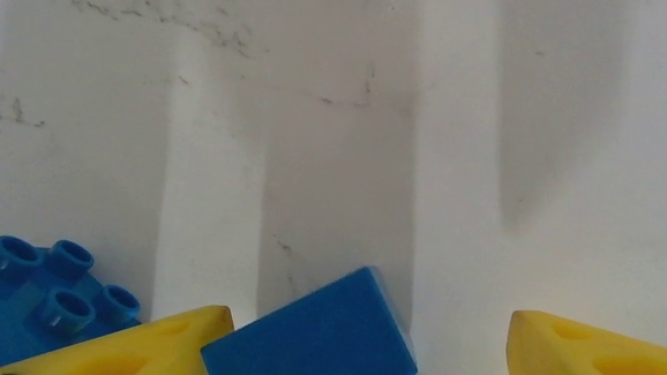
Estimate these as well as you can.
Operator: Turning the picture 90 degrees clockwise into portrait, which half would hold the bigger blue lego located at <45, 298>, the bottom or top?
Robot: Top
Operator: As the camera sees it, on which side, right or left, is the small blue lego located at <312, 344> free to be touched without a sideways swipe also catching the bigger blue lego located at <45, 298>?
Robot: Right
